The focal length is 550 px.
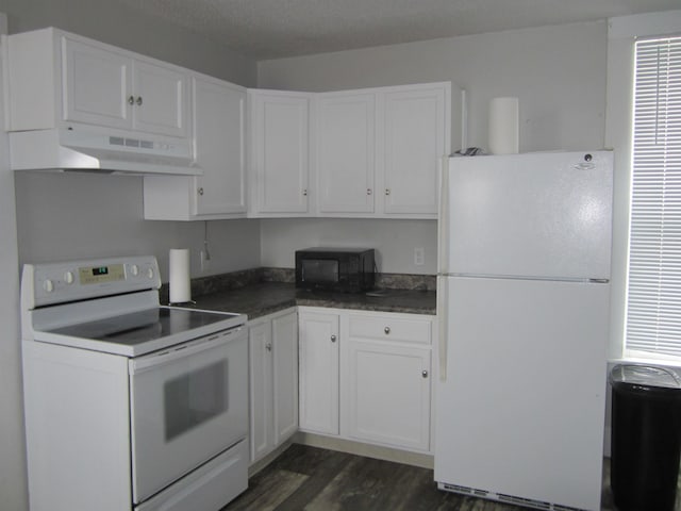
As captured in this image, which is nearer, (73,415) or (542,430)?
(73,415)

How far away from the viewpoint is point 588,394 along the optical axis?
8.18ft

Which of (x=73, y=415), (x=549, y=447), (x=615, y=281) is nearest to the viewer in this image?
(x=73, y=415)

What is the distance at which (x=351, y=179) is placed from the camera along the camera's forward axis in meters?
3.39

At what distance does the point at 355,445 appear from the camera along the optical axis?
10.6ft

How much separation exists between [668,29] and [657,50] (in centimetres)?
11

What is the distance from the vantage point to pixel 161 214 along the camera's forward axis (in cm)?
289

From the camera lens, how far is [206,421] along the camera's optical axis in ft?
7.95

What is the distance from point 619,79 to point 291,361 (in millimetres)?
2427

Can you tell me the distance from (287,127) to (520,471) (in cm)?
230

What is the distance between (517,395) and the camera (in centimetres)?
260

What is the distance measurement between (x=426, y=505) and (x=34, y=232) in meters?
2.20

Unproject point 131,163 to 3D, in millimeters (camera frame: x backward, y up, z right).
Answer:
(-2240, 374, -850)

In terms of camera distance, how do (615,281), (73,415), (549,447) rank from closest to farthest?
(73,415)
(549,447)
(615,281)

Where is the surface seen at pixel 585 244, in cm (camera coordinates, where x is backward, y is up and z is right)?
(-247, 5, 110)

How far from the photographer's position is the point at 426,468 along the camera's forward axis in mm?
3072

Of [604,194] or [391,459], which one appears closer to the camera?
[604,194]

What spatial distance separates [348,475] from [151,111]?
212 centimetres

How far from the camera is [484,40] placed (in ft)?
10.9

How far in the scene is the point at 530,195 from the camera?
2523 mm

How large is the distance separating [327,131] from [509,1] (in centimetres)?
124

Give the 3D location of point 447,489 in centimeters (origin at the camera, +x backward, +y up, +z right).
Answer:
(-278, -118, 54)

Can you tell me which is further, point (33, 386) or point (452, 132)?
point (452, 132)
